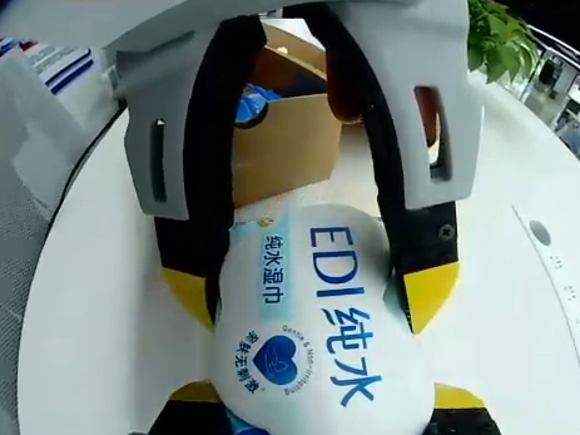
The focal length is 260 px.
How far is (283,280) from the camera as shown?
0.302 feet

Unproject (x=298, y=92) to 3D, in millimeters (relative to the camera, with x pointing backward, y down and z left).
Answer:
(-256, -132, -5)

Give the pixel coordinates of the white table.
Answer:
(88, 315)

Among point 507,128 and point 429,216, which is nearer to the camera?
point 429,216

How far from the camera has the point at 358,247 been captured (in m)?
0.10

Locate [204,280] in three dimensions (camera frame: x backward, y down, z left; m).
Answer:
(-0.095, 0.023, 0.033)

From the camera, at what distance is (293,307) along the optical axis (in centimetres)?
8.5

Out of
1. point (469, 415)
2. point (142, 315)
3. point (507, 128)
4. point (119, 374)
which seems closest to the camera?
point (469, 415)

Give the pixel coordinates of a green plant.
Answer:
(495, 45)

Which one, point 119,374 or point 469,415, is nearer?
point 469,415

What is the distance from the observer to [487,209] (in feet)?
0.78

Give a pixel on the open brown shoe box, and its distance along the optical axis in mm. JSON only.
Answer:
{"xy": [282, 146], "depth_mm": 201}

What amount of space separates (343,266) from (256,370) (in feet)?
0.16

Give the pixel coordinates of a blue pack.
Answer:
(253, 108)

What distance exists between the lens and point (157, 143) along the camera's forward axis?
7.5 cm

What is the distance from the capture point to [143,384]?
0.13 m

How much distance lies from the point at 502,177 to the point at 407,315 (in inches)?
13.48

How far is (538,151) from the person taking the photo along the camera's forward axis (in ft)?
1.27

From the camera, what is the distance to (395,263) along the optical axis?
0.08 m

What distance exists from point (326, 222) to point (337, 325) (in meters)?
0.04

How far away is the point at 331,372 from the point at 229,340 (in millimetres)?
36
